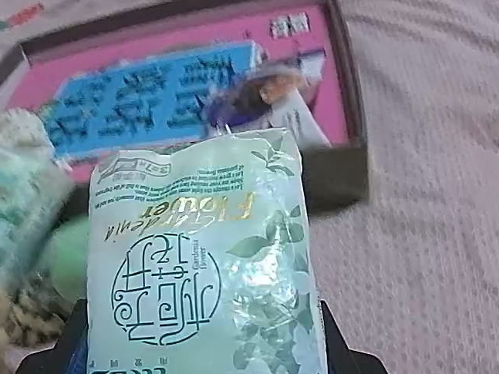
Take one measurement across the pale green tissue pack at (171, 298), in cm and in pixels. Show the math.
Real size ≈ 5.2 cm
Edge pixels: (82, 300), (318, 296)
Size in the image = sqrt((318 - 82)^2 + (300 - 296)^2) = 236 px
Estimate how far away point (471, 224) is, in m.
0.19
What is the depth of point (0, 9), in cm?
58.4
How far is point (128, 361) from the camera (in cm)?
9.3
